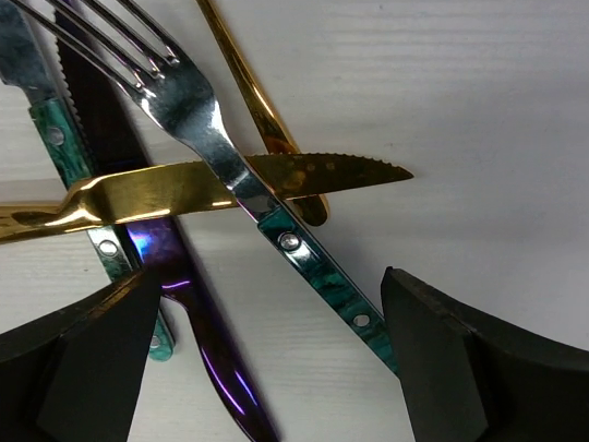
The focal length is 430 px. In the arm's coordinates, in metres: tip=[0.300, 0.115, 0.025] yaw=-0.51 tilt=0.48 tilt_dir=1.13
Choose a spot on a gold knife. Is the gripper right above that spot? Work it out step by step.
Gold knife: pixel (195, 192)
Spot straight below the gripper: (270, 248)
Offset right in the picture: about -0.025 m
Offset up in the picture: about 0.027 m
Picture right, in the arm's axes = (cos(yaw), sin(yaw)) = (cos(-0.51), sin(-0.51)) = (0.873, -0.488)
Picture up, in the arm's axes = (-sin(yaw), cos(yaw)) = (0.488, 0.873)
Move = offset right * picture right + offset up * picture up = -0.025 * (0.873, -0.488) + 0.027 * (0.488, 0.873) = (-0.009, 0.036) m
Target = tip + move = (0.300, 0.115) + (-0.009, 0.036) = (0.291, 0.151) m
Distance to move = sqrt((-0.009)^2 + 0.036^2) = 0.037 m
Lined up (within 0.02 m)? 0.037 >= 0.02, so no
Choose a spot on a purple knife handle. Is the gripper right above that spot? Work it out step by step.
Purple knife handle: pixel (219, 358)
Spot straight below the gripper: (270, 248)
Offset right in the picture: about -0.023 m
Offset up in the picture: about -0.052 m
Picture right, in the arm's axes = (cos(yaw), sin(yaw)) = (cos(-0.51), sin(-0.51)) = (0.873, -0.488)
Picture up, in the arm's axes = (-sin(yaw), cos(yaw)) = (0.488, 0.873)
Move = offset right * picture right + offset up * picture up = -0.023 * (0.873, -0.488) + (-0.052) * (0.488, 0.873) = (-0.045, -0.034) m
Target = tip + move = (0.300, 0.115) + (-0.045, -0.034) = (0.255, 0.081) m
Distance to move = sqrt((-0.045)^2 + (-0.034)^2) = 0.056 m
Lined up (within 0.02 m)? 0.056 >= 0.02, so no
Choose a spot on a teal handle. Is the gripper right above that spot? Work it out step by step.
Teal handle: pixel (43, 110)
Spot straight below the gripper: (270, 248)
Offset right in the picture: about -0.078 m
Offset up in the picture: about 0.055 m
Picture right, in the arm's axes = (cos(yaw), sin(yaw)) = (cos(-0.51), sin(-0.51)) = (0.873, -0.488)
Picture up, in the arm's axes = (-sin(yaw), cos(yaw)) = (0.488, 0.873)
Move = offset right * picture right + offset up * picture up = -0.078 * (0.873, -0.488) + 0.055 * (0.488, 0.873) = (-0.041, 0.086) m
Target = tip + move = (0.300, 0.115) + (-0.041, 0.086) = (0.259, 0.201) m
Distance to move = sqrt((-0.041)^2 + 0.086^2) = 0.095 m
Lined up (within 0.02 m)? 0.095 >= 0.02, so no
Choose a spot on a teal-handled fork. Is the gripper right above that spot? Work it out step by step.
Teal-handled fork: pixel (283, 241)
Spot straight below the gripper: (270, 248)
Offset right in the picture: about 0.005 m
Offset up in the picture: about 0.011 m
Picture right, in the arm's axes = (cos(yaw), sin(yaw)) = (cos(-0.51), sin(-0.51)) = (0.873, -0.488)
Picture up, in the arm's axes = (-sin(yaw), cos(yaw)) = (0.488, 0.873)
Move = offset right * picture right + offset up * picture up = 0.005 * (0.873, -0.488) + 0.011 * (0.488, 0.873) = (0.010, 0.007) m
Target = tip + move = (0.300, 0.115) + (0.010, 0.007) = (0.310, 0.122) m
Distance to move = sqrt(0.010^2 + 0.007^2) = 0.012 m
Lined up (within 0.02 m)? 0.012 < 0.02, so yes
